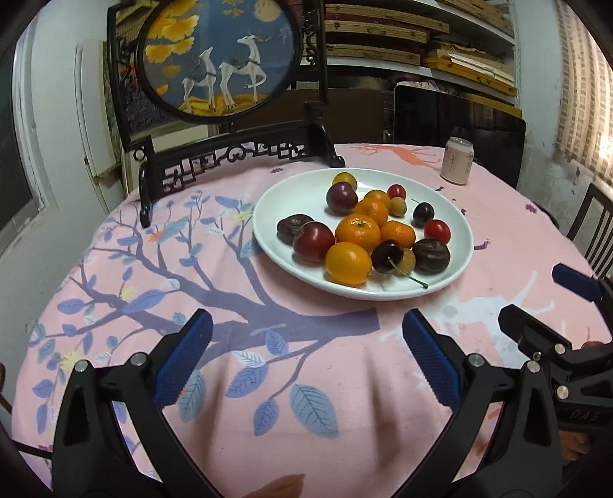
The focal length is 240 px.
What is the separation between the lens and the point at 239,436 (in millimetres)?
111

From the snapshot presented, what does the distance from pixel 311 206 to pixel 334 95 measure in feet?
3.069

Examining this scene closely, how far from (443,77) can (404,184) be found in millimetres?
1148

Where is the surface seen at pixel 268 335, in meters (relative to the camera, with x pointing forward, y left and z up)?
(0.176, 0.030, -0.074)

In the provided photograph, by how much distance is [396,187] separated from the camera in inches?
12.14

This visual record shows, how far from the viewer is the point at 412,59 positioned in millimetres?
834

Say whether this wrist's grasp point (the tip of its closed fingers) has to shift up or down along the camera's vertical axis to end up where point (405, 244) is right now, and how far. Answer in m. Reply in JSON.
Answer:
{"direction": "up", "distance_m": 0.033}

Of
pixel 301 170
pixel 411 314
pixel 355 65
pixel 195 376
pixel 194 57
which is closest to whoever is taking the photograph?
pixel 411 314

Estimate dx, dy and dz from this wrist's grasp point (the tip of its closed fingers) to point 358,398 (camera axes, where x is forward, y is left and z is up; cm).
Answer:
(0.4, -3.6, -7.3)

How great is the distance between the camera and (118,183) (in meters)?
1.066

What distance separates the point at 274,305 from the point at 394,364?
113 millimetres

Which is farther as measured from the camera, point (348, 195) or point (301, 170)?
point (301, 170)

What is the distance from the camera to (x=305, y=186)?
0.334 metres

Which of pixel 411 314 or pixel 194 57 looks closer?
pixel 411 314

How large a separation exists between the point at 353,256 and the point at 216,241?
0.560 ft

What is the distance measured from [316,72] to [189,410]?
0.543 m

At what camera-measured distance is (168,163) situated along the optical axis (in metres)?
0.356

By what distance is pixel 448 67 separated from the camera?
31.27 inches

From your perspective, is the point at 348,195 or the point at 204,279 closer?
the point at 204,279

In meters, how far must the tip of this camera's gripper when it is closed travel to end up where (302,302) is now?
0.075

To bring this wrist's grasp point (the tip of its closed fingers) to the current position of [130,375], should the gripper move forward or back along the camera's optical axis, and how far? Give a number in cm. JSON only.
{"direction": "back", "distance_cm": 7.7}

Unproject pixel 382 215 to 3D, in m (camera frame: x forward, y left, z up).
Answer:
(0.245, -0.082, 0.030)

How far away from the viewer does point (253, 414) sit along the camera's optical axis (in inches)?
4.92

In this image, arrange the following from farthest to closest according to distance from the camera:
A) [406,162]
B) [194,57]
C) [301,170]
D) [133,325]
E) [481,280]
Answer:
1. [406,162]
2. [301,170]
3. [194,57]
4. [481,280]
5. [133,325]

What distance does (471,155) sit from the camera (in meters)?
0.363

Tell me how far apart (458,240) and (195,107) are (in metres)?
0.439

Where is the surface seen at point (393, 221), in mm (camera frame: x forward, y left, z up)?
(231, -90, 22)
